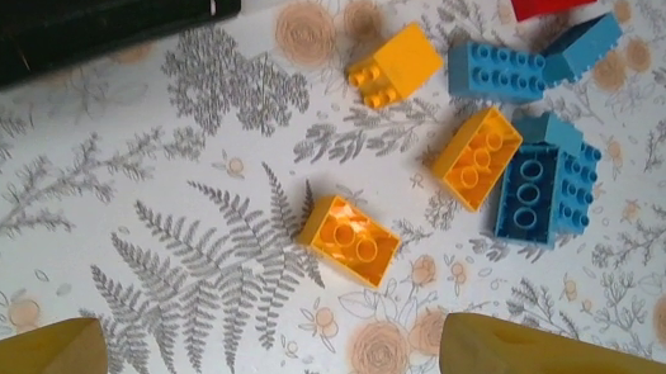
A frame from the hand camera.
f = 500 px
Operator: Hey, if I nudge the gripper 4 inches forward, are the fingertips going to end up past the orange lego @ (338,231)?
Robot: no
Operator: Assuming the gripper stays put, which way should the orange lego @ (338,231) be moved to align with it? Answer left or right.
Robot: left
